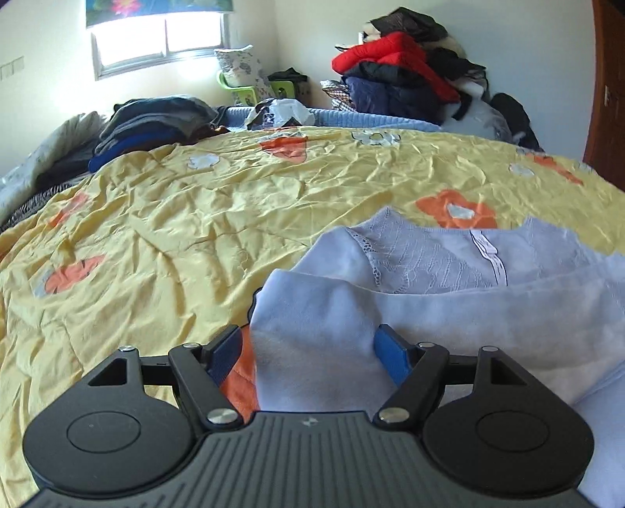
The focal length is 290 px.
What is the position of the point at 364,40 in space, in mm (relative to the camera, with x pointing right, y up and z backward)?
(358, 1414, -1475)

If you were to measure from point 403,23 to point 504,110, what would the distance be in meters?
0.797

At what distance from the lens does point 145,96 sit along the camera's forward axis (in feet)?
5.085

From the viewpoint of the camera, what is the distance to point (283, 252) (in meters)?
0.238

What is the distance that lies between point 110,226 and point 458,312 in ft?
1.205

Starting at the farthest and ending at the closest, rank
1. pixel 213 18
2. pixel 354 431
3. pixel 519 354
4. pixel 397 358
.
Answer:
1. pixel 213 18
2. pixel 519 354
3. pixel 397 358
4. pixel 354 431

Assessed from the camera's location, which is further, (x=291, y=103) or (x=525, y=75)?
(x=525, y=75)

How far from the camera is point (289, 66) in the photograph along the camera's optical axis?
7.383ft

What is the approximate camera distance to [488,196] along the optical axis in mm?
319

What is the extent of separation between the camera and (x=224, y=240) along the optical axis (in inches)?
9.99

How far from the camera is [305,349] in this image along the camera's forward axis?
13.7 cm

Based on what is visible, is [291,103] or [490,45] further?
[490,45]

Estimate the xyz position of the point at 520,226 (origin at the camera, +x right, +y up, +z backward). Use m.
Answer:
(0.234, 0.037, -0.260)

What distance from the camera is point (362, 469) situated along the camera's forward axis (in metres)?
0.045

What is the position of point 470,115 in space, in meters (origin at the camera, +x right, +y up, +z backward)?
(0.868, 0.776, -1.261)

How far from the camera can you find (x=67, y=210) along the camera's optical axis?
337mm

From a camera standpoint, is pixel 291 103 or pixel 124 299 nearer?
pixel 124 299

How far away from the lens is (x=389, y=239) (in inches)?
9.29

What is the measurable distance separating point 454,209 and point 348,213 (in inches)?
4.89

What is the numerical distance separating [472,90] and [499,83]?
1.408 feet

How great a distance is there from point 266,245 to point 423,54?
59.86 inches

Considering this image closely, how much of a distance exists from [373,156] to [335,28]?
217.0 cm

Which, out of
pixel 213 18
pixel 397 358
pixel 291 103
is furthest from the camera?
pixel 213 18
